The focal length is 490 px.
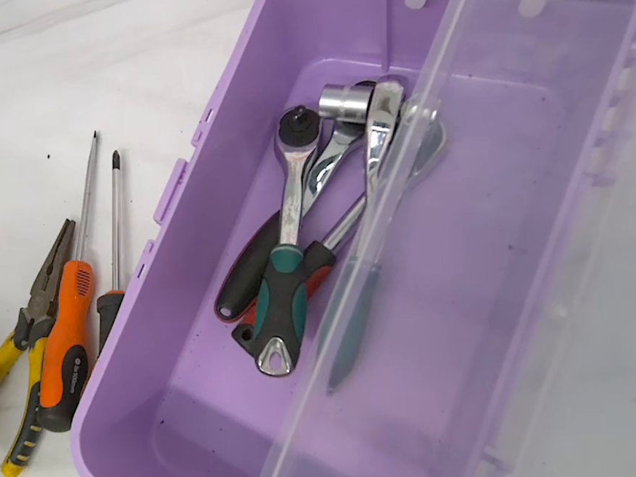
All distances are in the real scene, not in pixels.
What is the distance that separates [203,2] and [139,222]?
0.162 m

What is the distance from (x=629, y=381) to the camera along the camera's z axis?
25.3 centimetres

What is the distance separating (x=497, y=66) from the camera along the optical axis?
1.002 ft

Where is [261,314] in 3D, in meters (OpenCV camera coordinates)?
(-0.028, 0.035, 0.241)

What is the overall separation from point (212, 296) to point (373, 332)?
0.091m

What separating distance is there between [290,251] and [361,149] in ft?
0.263

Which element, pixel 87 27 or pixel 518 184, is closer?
pixel 518 184

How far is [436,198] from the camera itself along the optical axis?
0.292 m

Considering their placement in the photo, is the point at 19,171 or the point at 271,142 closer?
the point at 271,142

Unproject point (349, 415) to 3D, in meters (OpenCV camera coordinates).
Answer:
(0.015, 0.085, 0.259)

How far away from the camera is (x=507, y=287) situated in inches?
10.69

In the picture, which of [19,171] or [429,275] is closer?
[429,275]

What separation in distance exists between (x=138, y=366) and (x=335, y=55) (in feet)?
0.690

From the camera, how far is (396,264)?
0.282 m

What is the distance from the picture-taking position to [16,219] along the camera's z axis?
0.330 metres

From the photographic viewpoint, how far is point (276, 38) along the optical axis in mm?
284

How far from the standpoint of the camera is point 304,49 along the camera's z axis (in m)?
0.314

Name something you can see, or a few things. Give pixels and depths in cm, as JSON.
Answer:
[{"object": "yellow-handled pliers", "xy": [57, 257], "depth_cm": 30.3}, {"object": "lilac tool kit case", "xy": [189, 408], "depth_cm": 26.7}, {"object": "socket", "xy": [343, 103], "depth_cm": 27.9}]
